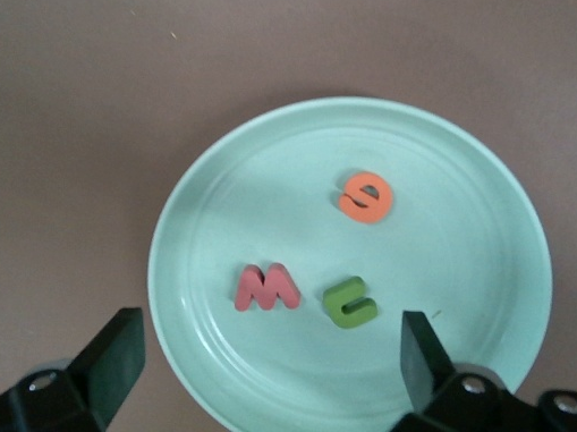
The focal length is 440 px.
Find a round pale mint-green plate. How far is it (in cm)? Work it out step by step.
Position in the image: (457, 253)
Endpoints: (150, 264), (550, 264)
Size in the image = 550 - 150 = 400 px
Physical size ≈ 19.5 cm
Distance = focal length × physical size / size in the image = 440 × 19.5 / 400 = 21.4 cm
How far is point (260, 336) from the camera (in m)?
0.248
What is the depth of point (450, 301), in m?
0.237
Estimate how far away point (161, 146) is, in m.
0.236
